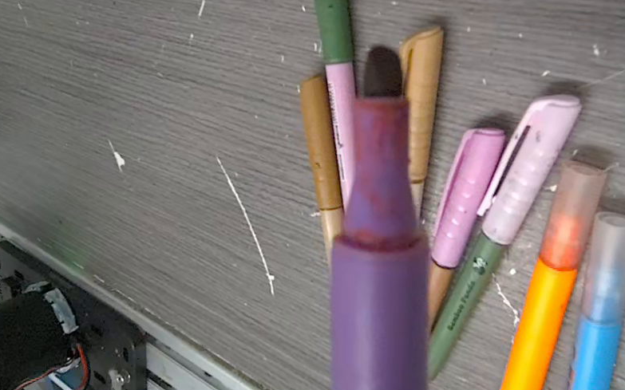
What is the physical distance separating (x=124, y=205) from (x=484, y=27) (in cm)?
27.4

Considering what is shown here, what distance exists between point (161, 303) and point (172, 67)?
15.5 centimetres

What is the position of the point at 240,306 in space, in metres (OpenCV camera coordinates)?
(-0.041, 0.063, 0.331)

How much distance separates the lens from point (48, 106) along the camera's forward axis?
41.5 cm

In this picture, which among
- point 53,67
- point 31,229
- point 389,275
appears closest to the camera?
point 389,275

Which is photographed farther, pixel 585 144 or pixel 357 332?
pixel 585 144

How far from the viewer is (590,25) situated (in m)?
0.172

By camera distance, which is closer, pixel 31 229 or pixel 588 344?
pixel 588 344

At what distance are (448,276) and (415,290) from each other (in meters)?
0.159

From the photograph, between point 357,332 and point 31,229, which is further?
point 31,229

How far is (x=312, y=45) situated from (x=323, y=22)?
23 millimetres

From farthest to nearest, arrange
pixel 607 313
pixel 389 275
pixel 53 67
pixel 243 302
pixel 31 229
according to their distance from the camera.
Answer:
pixel 31 229 → pixel 53 67 → pixel 243 302 → pixel 607 313 → pixel 389 275

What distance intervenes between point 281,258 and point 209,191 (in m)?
0.060

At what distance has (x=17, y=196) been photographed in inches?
19.00

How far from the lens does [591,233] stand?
18.2 cm

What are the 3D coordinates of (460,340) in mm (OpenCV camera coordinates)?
(67, 62, 237)

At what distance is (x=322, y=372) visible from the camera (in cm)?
29.9

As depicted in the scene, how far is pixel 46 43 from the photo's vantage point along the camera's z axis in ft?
1.294

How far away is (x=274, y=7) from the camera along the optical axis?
259 millimetres

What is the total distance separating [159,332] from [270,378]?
0.341 feet

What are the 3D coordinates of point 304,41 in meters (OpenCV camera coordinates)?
(-0.003, -0.067, 0.252)

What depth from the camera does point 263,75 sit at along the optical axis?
0.900 ft

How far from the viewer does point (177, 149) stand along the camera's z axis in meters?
0.332
